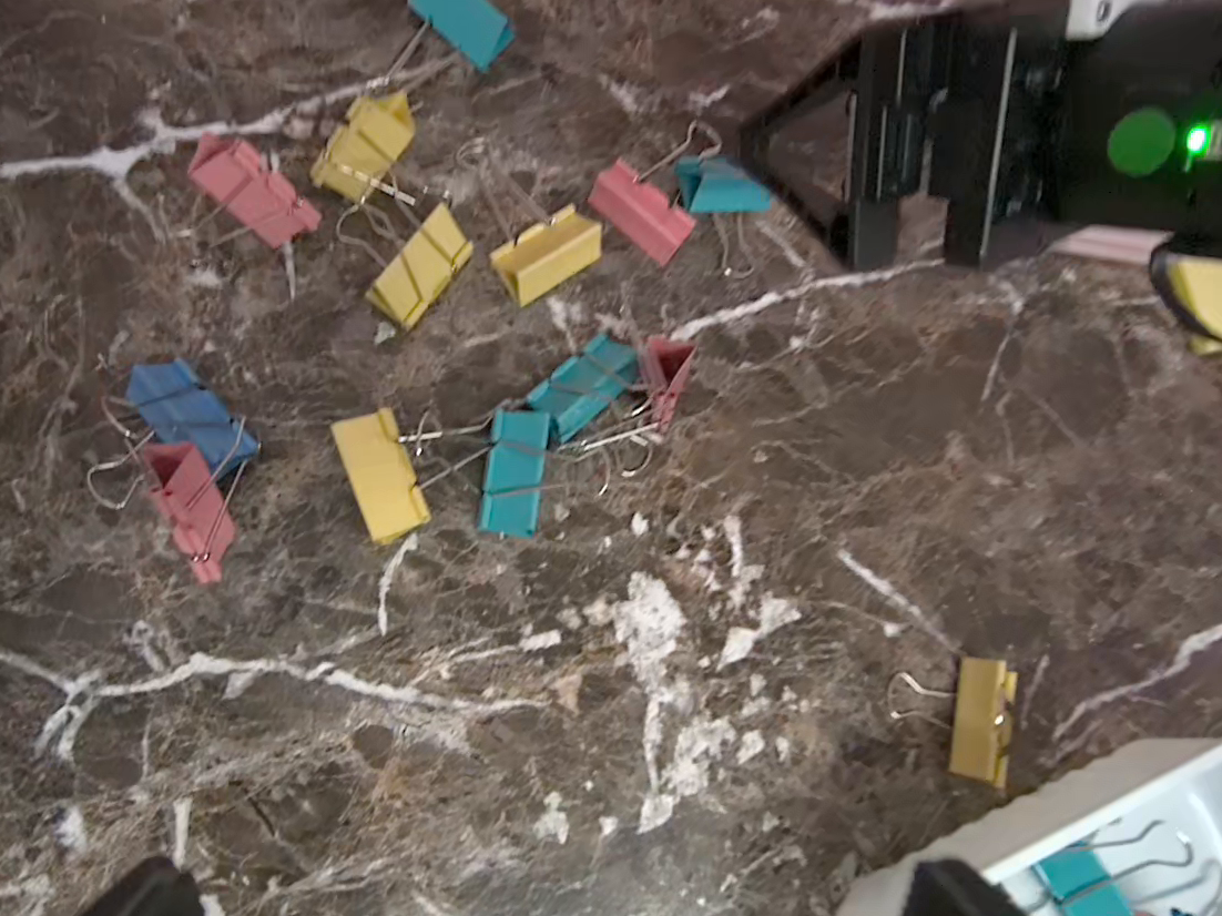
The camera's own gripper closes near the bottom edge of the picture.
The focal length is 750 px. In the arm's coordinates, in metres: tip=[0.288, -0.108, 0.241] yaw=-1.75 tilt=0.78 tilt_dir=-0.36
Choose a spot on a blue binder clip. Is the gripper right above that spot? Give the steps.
Blue binder clip: pixel (452, 8)
Where the gripper would land: (451, 772)
Gap right in the image ~ -0.013 m
Gap up in the image ~ 0.343 m
Image right, in the arm's axes = (cos(yaw), sin(yaw)) = (cos(-1.75), sin(-1.75)) = (-0.178, -0.984)
Image up, in the arm's axes = (-sin(yaw), cos(yaw)) = (0.984, -0.178)
Move = gap right * image right + gap up * image up = -0.013 * (-0.178, -0.984) + 0.343 * (0.984, -0.178) = (0.340, -0.048) m
New position = tip + move = (0.288, -0.108) + (0.340, -0.048) = (0.628, -0.156) m
Distance to move = sqrt(0.340**2 + (-0.048)**2) = 0.343 m
Lined up (within 0.02 m)? 0.343 >= 0.02, so no
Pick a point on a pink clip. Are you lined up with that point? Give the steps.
Pink clip: pixel (231, 174)
Where the gripper would land: (451, 772)
Gap right in the image ~ -0.101 m
Gap up in the image ~ 0.222 m
Image right, in the arm's axes = (cos(yaw), sin(yaw)) = (cos(-1.75), sin(-1.75)) = (-0.178, -0.984)
Image up, in the arm's axes = (-sin(yaw), cos(yaw)) = (0.984, -0.178)
Move = gap right * image right + gap up * image up = -0.101 * (-0.178, -0.984) + 0.222 * (0.984, -0.178) = (0.236, 0.060) m
New position = tip + move = (0.288, -0.108) + (0.236, 0.060) = (0.524, -0.048) m
Distance to move = sqrt(0.236**2 + 0.060**2) = 0.244 m
Lined up (within 0.02 m)? 0.244 >= 0.02, so no
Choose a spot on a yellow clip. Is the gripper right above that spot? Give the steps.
Yellow clip: pixel (556, 247)
Where the gripper would land: (451, 772)
Gap right in the image ~ 0.039 m
Gap up in the image ~ 0.220 m
Image right, in the arm's axes = (cos(yaw), sin(yaw)) = (cos(-1.75), sin(-1.75)) = (-0.178, -0.984)
Image up, in the arm's axes = (-sin(yaw), cos(yaw)) = (0.984, -0.178)
Move = gap right * image right + gap up * image up = 0.039 * (-0.178, -0.984) + 0.220 * (0.984, -0.178) = (0.210, -0.078) m
New position = tip + move = (0.288, -0.108) + (0.210, -0.078) = (0.498, -0.186) m
Distance to move = sqrt(0.210**2 + (-0.078)**2) = 0.224 m
Lined up (within 0.02 m)? 0.224 >= 0.02, so no
